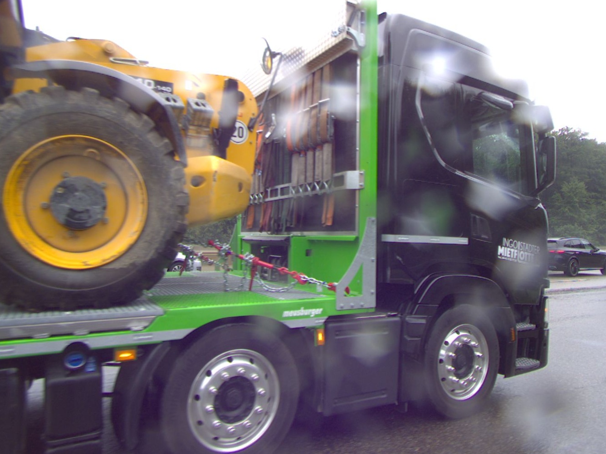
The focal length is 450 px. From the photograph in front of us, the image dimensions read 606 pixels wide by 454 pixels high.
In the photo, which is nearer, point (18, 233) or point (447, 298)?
point (18, 233)

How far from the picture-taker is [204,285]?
131 inches

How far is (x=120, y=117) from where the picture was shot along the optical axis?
2.78m

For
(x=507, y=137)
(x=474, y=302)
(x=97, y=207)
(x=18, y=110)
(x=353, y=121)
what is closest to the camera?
(x=18, y=110)

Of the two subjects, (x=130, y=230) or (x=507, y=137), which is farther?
(x=507, y=137)

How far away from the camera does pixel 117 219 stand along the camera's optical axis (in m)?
2.45

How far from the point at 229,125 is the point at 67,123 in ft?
5.19

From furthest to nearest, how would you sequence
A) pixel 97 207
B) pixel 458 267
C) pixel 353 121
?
pixel 458 267 > pixel 353 121 > pixel 97 207

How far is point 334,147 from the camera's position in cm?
313

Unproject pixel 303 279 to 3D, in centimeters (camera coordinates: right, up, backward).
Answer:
(0, -40, -351)

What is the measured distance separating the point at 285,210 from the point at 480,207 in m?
1.83

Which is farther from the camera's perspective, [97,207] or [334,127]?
[334,127]

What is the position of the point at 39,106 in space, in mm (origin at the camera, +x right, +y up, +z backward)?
(-1348, 595, -2262)

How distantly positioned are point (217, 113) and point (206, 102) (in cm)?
15

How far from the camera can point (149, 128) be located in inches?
130

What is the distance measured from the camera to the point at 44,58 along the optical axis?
7.94 feet

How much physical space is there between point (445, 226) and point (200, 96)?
2.11 meters

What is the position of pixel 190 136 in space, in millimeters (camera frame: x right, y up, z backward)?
(-860, 664, -3388)

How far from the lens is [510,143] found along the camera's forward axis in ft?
12.7

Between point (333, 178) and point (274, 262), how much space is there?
2.98 feet

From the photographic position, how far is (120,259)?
8.15 feet

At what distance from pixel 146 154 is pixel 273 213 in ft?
4.18

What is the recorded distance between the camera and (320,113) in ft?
10.6
